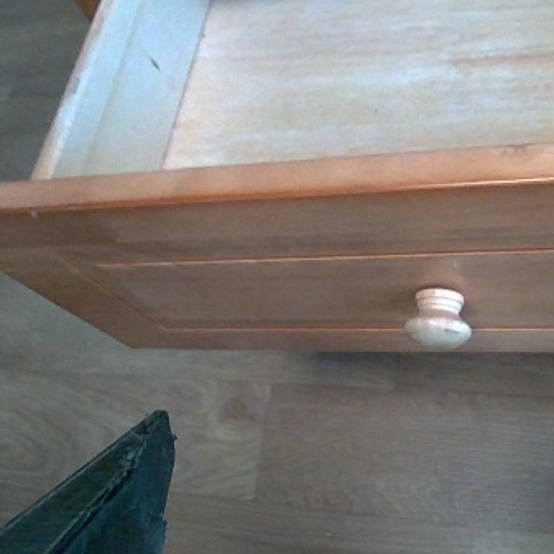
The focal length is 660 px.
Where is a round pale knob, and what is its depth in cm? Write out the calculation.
Pixel: (436, 329)
Opposite edges: (438, 288), (438, 349)
Span in pixels = 349 - 288 = 61 px
Physical span ≈ 2.3 cm
Depth = focal length · physical span / span in pixels = 660 · 2.3 / 61 = 24.9 cm
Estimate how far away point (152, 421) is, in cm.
9.4
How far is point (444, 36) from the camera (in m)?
0.36
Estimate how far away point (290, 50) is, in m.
0.39
